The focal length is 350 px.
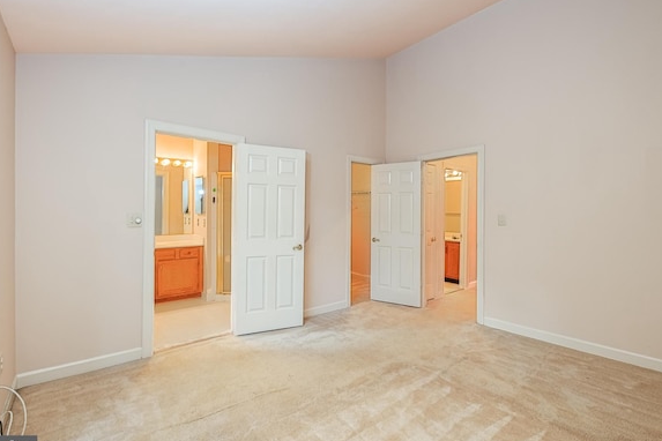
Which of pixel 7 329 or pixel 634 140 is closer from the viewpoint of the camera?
pixel 7 329

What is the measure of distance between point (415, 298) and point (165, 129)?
3456 mm

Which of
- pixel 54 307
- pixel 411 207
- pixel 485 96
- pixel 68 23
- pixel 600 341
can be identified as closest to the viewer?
pixel 68 23

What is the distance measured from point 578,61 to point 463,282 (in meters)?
3.47

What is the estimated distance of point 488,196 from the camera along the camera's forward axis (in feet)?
12.8

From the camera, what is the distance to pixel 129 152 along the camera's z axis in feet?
9.29

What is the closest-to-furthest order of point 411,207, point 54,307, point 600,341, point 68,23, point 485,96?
point 68,23, point 54,307, point 600,341, point 485,96, point 411,207

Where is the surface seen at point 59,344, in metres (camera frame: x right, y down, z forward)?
(-2.01, 0.92, 2.59)

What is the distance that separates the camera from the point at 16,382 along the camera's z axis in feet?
7.95

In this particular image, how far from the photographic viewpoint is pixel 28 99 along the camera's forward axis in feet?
7.96

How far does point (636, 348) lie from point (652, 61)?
233 cm

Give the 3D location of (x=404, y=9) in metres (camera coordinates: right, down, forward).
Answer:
(0.67, -1.92, 3.18)

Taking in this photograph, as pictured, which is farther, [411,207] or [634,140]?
[411,207]

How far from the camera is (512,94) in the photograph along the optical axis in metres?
3.68

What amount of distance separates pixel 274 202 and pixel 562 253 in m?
2.83

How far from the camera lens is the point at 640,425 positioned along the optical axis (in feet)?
6.84

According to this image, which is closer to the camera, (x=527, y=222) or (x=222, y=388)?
(x=222, y=388)

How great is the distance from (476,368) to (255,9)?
314cm

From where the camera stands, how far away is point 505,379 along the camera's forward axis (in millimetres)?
2633

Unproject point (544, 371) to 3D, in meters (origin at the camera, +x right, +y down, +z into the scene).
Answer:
(1.67, 1.18, 2.78)

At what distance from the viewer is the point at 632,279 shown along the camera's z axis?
296 centimetres

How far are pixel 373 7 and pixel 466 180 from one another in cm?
341

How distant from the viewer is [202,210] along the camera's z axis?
5.18 metres
